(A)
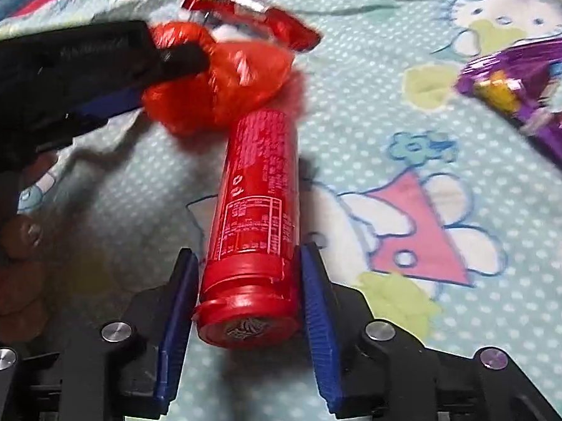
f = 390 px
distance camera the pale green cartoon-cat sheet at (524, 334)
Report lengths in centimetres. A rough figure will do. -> approx. 9 cm
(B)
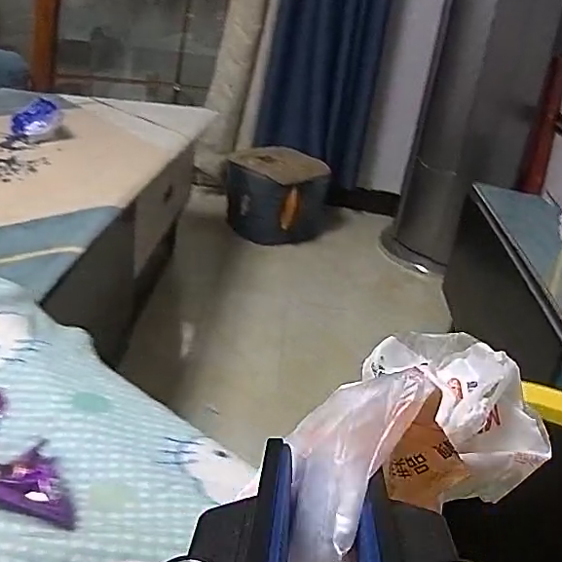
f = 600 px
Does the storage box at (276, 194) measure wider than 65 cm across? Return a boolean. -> false
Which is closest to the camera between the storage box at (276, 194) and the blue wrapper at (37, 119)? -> the blue wrapper
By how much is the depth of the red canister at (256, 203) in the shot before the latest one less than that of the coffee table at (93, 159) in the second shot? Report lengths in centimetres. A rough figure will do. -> 97 cm
